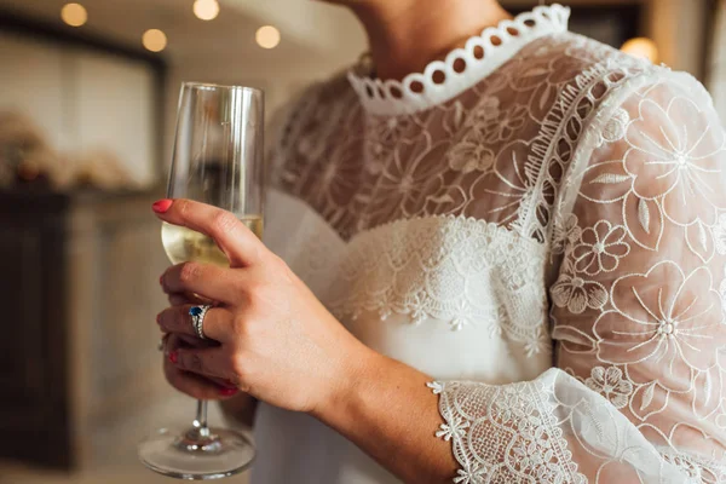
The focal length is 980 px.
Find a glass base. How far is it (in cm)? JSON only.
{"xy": [197, 453], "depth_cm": 58.1}
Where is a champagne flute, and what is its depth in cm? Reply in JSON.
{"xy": [226, 188], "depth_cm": 52.0}
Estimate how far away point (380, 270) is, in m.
0.569
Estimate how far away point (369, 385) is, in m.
0.500
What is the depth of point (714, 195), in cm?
48.4
